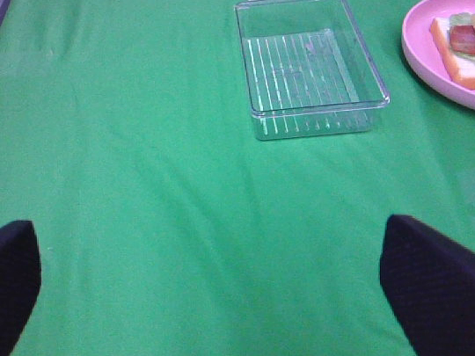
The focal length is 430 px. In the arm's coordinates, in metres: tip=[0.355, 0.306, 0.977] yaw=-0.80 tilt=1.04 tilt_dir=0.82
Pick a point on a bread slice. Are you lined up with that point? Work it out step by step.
Bread slice: at (468, 74)
Where the gripper would land if it went straight down: below the picture
Gap right in the picture ≈ 0.261 m
Gap up in the picture ≈ 0.286 m
Picture right, in the arm's axes = (cos(yaw), sin(yaw)) = (cos(-0.80), sin(-0.80)) = (0.697, -0.717)
Picture up, in the arm's axes = (-sin(yaw), cos(yaw)) = (0.717, 0.697)
Move = gap right × picture right + gap up × picture up = 0.261 × (0.697, -0.717) + 0.286 × (0.717, 0.697) = (0.387, 0.012) m
New position = tip + move = (0.355, 0.306) + (0.387, 0.012) = (0.742, 0.318) m
Length of the move = √(0.387² + 0.012²) = 0.387 m
Lined up (within 0.02 m)? 0.387 ≥ 0.02, so no
